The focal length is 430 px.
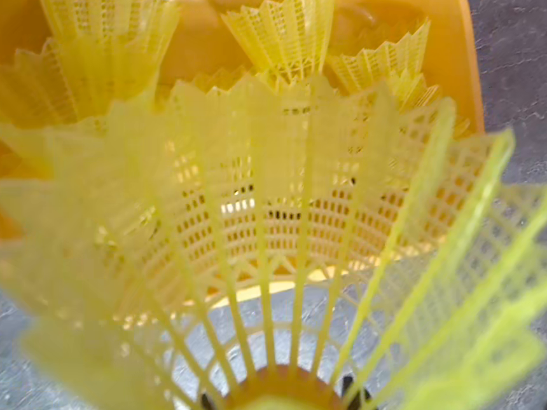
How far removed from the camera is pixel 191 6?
238 millimetres

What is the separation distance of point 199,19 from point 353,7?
10.3 centimetres

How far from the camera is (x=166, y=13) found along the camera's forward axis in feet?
0.626

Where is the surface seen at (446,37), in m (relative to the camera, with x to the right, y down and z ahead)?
(0.101, -0.092, 0.242)

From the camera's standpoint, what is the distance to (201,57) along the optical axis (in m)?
0.242

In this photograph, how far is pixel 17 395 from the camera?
0.725 feet

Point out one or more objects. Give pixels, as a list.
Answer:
- held shuttlecock (270,239)

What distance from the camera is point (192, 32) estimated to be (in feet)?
0.786

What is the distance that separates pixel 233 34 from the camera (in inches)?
9.75

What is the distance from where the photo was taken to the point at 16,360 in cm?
22.0

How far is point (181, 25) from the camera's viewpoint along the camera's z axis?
0.237m

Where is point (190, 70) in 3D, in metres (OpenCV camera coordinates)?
(-0.047, -0.072, 0.240)
